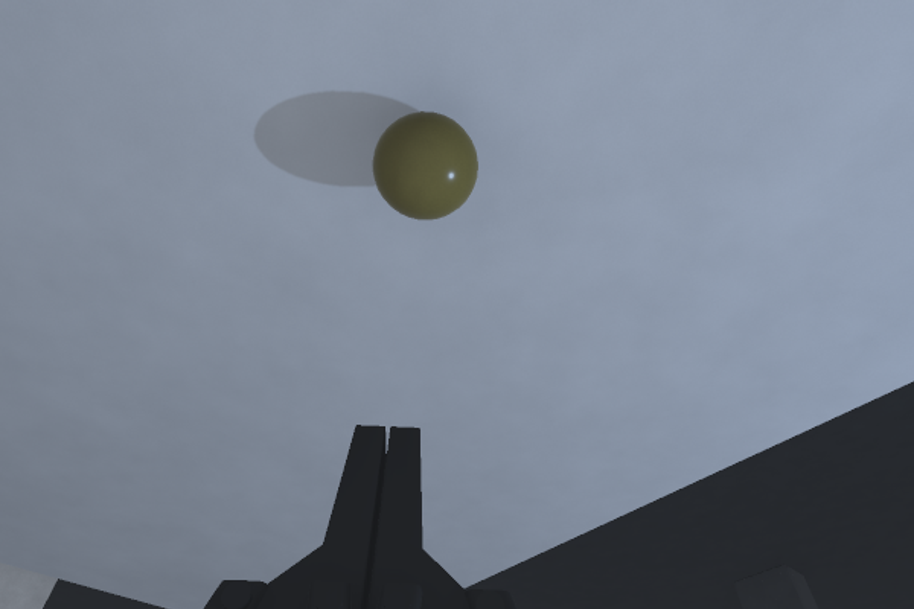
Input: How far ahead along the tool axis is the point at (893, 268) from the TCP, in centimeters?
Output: 14.3
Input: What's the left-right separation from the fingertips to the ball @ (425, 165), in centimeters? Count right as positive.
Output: 0.4
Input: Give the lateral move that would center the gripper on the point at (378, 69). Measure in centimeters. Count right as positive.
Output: -1.5
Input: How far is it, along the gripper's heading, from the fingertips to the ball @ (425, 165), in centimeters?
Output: 10.1
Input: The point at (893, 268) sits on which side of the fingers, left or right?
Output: right
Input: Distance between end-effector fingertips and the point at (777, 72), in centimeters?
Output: 19.6
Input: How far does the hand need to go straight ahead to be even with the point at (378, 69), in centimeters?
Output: 13.7
